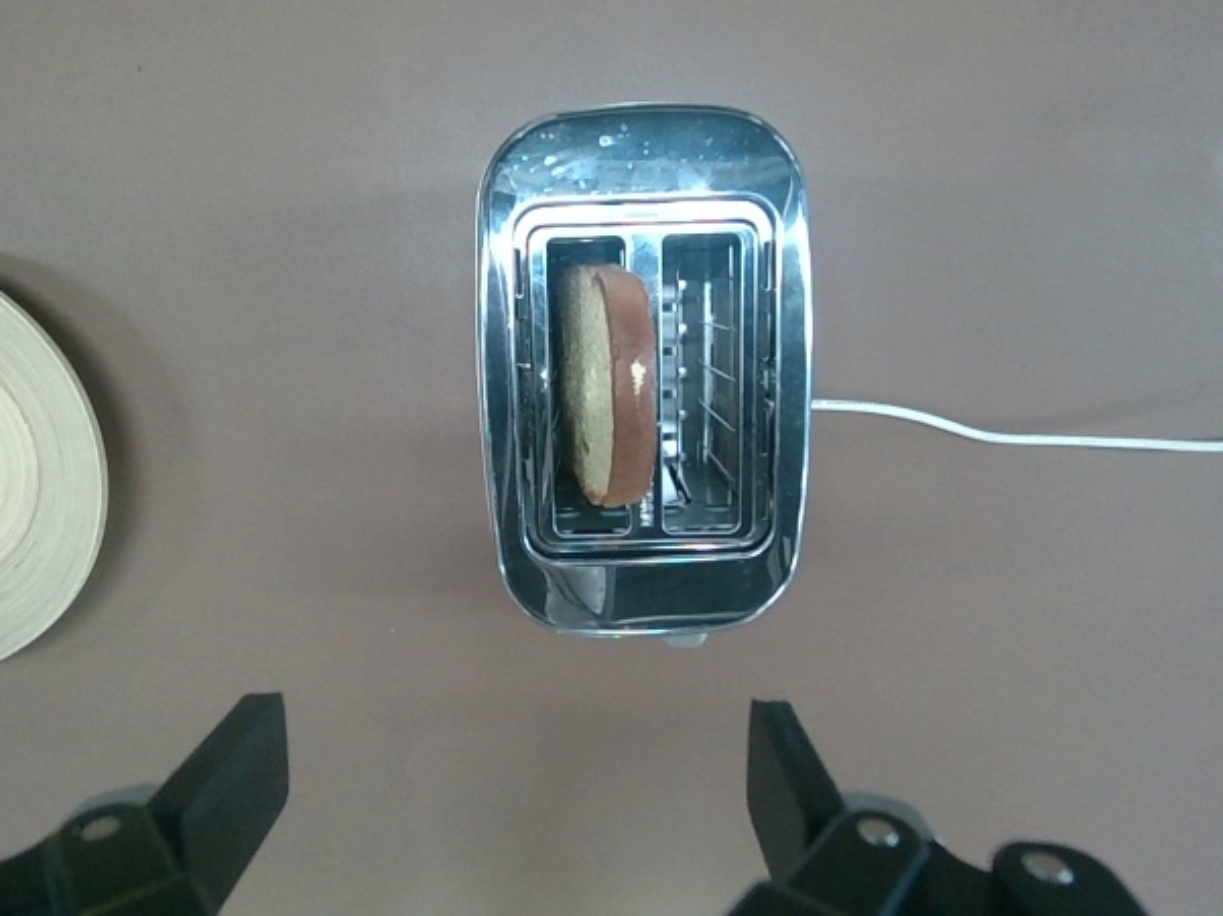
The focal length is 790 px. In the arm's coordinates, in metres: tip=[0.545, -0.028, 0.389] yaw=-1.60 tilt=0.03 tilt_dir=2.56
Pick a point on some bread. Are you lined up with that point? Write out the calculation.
Bread: pixel (606, 328)
Where the gripper would land: (559, 487)
Gap right in the image ≈ 0.021 m
Gap up in the image ≈ 0.078 m
Image right, in the arm's axes = (cos(yaw), sin(yaw)) = (cos(-1.60), sin(-1.60)) = (-0.029, -1.000)
Image up, in the arm's axes = (-sin(yaw), cos(yaw)) = (1.000, -0.029)
Move = gap right × image right + gap up × image up = 0.021 × (-0.029, -1.000) + 0.078 × (1.000, -0.029) = (0.077, -0.023) m
Target = tip + move = (0.545, -0.028) + (0.077, -0.023) = (0.622, -0.051) m
Distance to move = √(0.077² + (-0.023)²) = 0.080 m
Lined up (within 0.02 m)? 0.080 ≥ 0.02, so no
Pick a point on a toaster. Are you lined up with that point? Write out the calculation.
Toaster: pixel (683, 195)
Where the gripper would land: (559, 487)
Gap right in the image ≈ 0.057 m
Gap up in the image ≈ 0.135 m
Image right, in the arm's axes = (cos(yaw), sin(yaw)) = (cos(-1.60), sin(-1.60)) = (-0.029, -1.000)
Image up, in the arm's axes = (-sin(yaw), cos(yaw)) = (1.000, -0.029)
Move = gap right × image right + gap up × image up = 0.057 × (-0.029, -1.000) + 0.135 × (1.000, -0.029) = (0.133, -0.061) m
Target = tip + move = (0.545, -0.028) + (0.133, -0.061) = (0.678, -0.089) m
Distance to move = √(0.133² + (-0.061)²) = 0.146 m
Lined up (within 0.02 m)? 0.146 ≥ 0.02, so no
